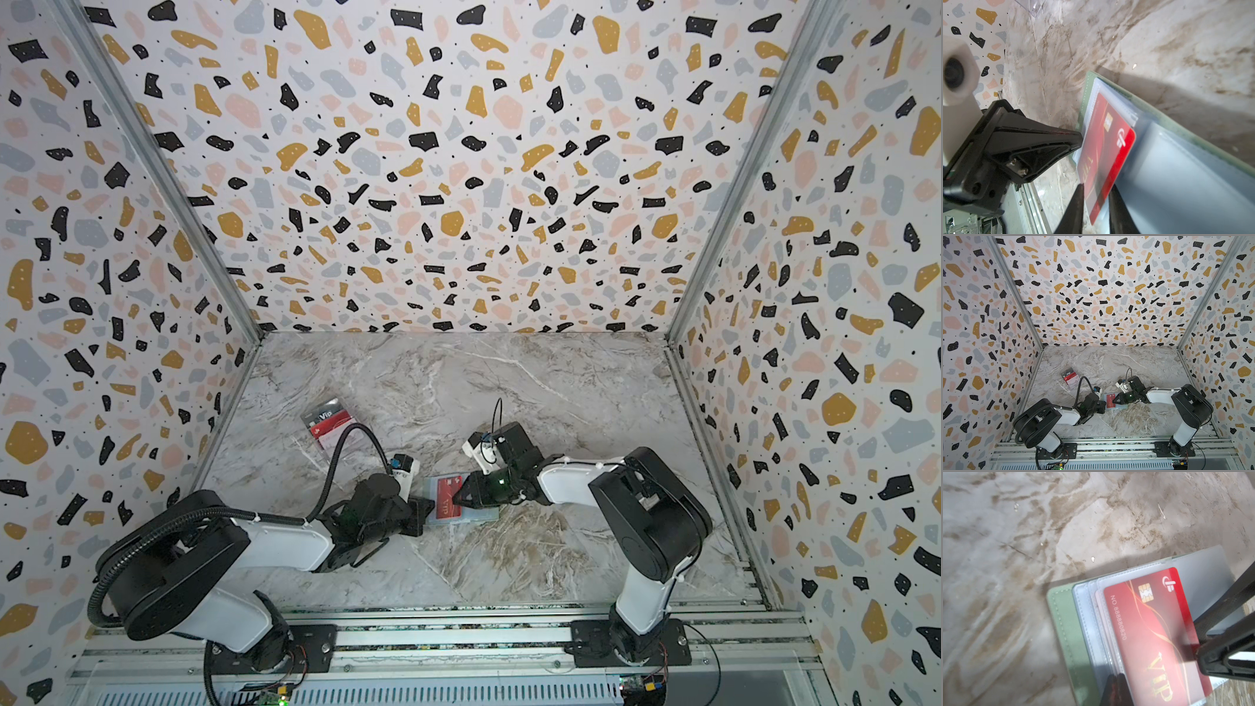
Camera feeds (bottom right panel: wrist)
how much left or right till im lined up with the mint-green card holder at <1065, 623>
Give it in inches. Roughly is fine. The left/right displacement of the mint-green card holder at <1065, 623> relative to the tool tip is 1 in to the left.
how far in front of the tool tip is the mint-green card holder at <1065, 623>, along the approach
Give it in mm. The approach-axis offset between the TCP and the mint-green card holder at <1065, 623> is 15 mm.
